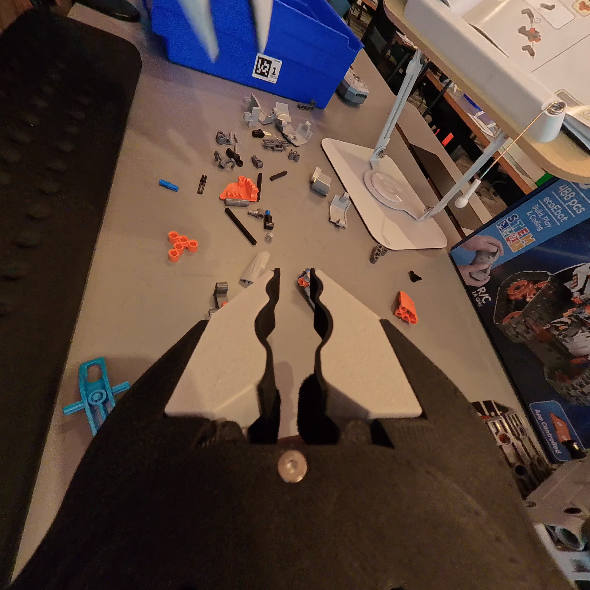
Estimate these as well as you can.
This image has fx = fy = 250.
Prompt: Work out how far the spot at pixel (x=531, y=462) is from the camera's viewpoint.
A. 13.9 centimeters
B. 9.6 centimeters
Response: A

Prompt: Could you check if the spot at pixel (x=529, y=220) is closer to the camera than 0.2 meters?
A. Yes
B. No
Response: B

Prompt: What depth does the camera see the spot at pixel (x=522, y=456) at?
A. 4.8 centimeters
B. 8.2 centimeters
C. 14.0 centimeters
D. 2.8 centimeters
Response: C

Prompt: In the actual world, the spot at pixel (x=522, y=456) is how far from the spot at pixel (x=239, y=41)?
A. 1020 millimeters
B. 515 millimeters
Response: B

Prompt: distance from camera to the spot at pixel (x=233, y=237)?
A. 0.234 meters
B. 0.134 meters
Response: A

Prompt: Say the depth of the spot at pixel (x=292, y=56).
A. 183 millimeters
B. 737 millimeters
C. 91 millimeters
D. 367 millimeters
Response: D

